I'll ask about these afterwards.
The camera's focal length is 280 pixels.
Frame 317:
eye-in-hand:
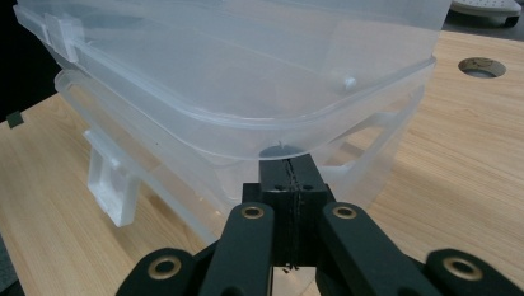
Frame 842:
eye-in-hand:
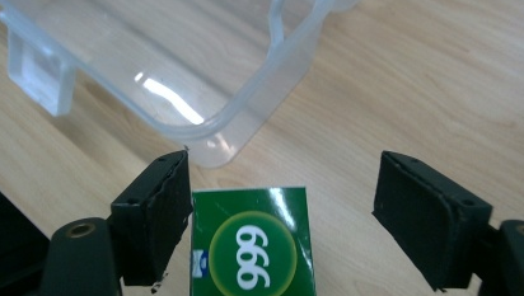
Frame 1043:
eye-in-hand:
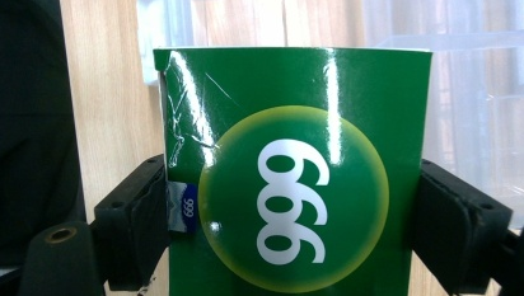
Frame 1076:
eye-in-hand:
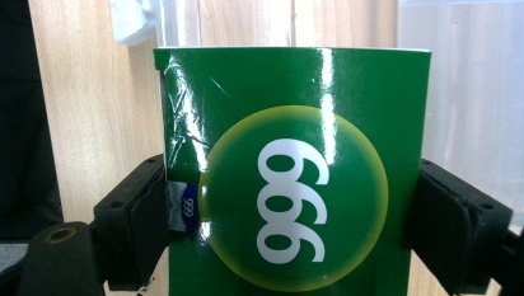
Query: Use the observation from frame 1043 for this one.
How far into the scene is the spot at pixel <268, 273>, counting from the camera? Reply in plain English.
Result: The spot at pixel <268, 273> appears at a camera distance of 8.2 cm.
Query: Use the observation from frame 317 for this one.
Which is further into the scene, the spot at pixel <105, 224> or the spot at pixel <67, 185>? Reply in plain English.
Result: Between the spot at pixel <105, 224> and the spot at pixel <67, 185>, the one lying at greater depth is the spot at pixel <67, 185>.
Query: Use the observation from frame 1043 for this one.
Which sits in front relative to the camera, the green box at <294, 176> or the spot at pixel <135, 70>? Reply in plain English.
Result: For the green box at <294, 176> versus the spot at pixel <135, 70>, closer to the camera is the green box at <294, 176>.
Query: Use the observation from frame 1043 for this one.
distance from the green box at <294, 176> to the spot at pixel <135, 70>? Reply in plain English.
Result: As the crow flies, the green box at <294, 176> to the spot at pixel <135, 70> is 24.4 cm.
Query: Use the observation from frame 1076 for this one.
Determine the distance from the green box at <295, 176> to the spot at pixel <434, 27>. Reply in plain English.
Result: From the green box at <295, 176> to the spot at pixel <434, 27> it is 24.3 cm.
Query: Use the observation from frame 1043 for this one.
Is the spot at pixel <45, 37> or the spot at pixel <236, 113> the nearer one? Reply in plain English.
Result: Of the two, the spot at pixel <45, 37> and the spot at pixel <236, 113>, the one nearest the camera is the spot at pixel <236, 113>.
